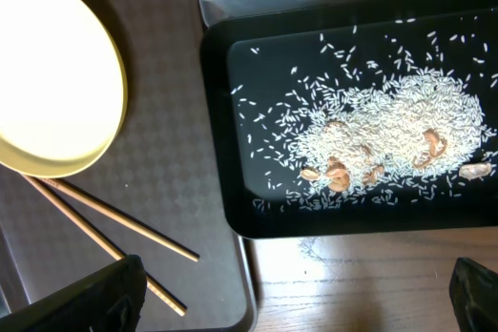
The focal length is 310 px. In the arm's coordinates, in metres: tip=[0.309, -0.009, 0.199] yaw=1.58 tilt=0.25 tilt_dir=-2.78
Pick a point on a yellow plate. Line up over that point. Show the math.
Yellow plate: pixel (58, 72)
Going straight down, the gripper lands at: (314, 164)
Gap right in the picture ≈ -0.252 m
Gap up in the picture ≈ 0.088 m
Picture right, in the arm's axes = (cos(yaw), sin(yaw)) = (cos(1.58), sin(1.58)) = (-0.009, 1.000)
Picture up, in the arm's axes = (-sin(yaw), cos(yaw)) = (-1.000, -0.009)
Move = gap right · picture right + gap up · picture up = -0.252 · (-0.009, 1.000) + 0.088 · (-1.000, -0.009) = (-0.086, -0.253) m
New position = tip + move = (0.309, -0.009) + (-0.086, -0.253) = (0.223, -0.262) m
Distance to move = √((-0.086)² + (-0.253)²) = 0.267 m
Lined up to begin with (within 0.02 m)? 0.267 ≥ 0.02, so no
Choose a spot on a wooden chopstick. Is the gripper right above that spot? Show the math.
Wooden chopstick: pixel (155, 287)
Going straight down, the gripper lands at: (314, 164)
Gap right in the picture ≈ -0.176 m
Gap up in the picture ≈ -0.146 m
Picture right, in the arm's axes = (cos(yaw), sin(yaw)) = (cos(1.58), sin(1.58)) = (-0.009, 1.000)
Picture up, in the arm's axes = (-sin(yaw), cos(yaw)) = (-1.000, -0.009)
Move = gap right · picture right + gap up · picture up = -0.176 · (-0.009, 1.000) + (-0.146) · (-1.000, -0.009) = (0.148, -0.175) m
New position = tip + move = (0.309, -0.009) + (0.148, -0.175) = (0.457, -0.184) m
Distance to move = √(0.148² + (-0.175)²) = 0.229 m
Lined up (within 0.02 m)? 0.229 ≥ 0.02, so no
